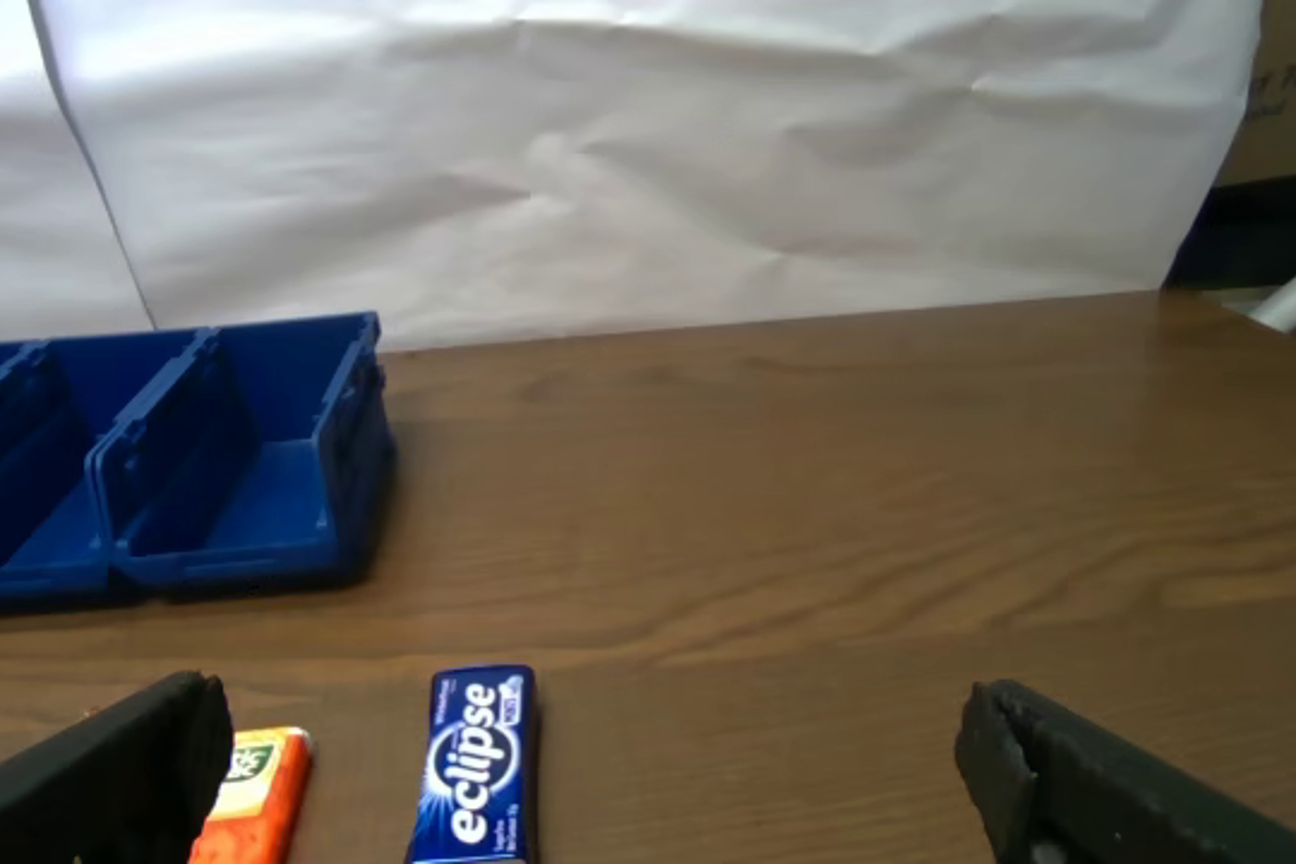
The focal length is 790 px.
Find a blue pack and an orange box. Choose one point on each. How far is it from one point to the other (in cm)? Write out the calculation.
Blue pack: at (476, 826), depth ≈ 23.7 cm
Orange box: at (248, 831), depth ≈ 24.9 cm
Gap in the image plane ≈ 7.5 cm
Depth gap = 24.9 - 23.7 = 1.2 cm
Straight-line distance = √(gap in the image plane² + depth gap²) = √(7.5² + 1.2²) = 7.6 cm
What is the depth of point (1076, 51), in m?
0.544
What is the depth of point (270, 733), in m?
0.282
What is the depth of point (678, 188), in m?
0.569
